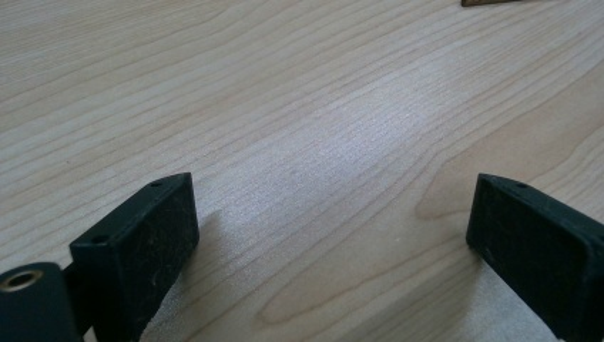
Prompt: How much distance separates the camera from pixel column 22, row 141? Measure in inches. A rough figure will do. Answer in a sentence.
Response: Along the camera's viewing axis, pixel column 22, row 141 is 5 in out.

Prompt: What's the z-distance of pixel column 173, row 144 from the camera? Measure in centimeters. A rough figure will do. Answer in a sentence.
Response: Pixel column 173, row 144 lies at roughly 12 cm from the camera.

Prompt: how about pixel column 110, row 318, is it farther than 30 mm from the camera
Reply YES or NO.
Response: YES

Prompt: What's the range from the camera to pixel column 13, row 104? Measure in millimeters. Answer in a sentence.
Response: Seen from the camera, pixel column 13, row 104 lies at a depth of 125 mm.

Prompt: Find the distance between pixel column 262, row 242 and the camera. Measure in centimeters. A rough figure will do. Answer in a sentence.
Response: The distance between the lens and pixel column 262, row 242 is 10 cm.

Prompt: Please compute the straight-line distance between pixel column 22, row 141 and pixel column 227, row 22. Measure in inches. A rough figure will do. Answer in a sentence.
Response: The actual distance between pixel column 22, row 141 and pixel column 227, row 22 is close to 4 in.

